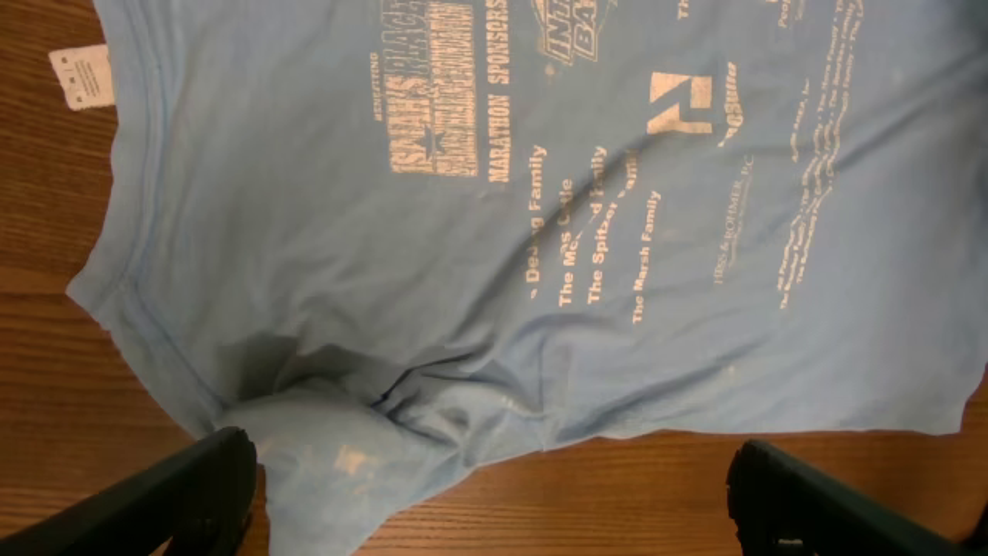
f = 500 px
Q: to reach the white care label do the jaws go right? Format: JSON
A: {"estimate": false}
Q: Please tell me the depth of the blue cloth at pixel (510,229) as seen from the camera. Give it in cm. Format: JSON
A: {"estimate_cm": 30.2}
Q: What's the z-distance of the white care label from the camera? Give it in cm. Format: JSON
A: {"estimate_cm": 23.3}
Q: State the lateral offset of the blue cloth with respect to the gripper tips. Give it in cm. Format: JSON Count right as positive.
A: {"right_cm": 0.8}
